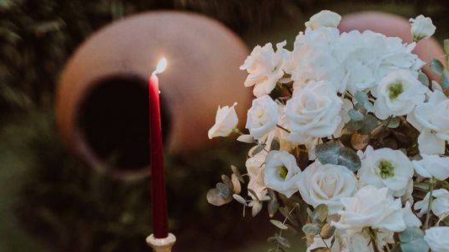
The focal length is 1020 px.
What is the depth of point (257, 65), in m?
1.29
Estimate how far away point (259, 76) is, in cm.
129.2
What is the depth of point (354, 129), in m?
1.23
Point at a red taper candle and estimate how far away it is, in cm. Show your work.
Position in the image: (157, 156)
Endpoints: (160, 60), (160, 237)
Span in the image = 237 − 60 = 177 px
True span ≈ 24.7 cm
Distance = focal length × true span ÷ span in the image = 1020 × 24.7 ÷ 177 = 142.3 cm
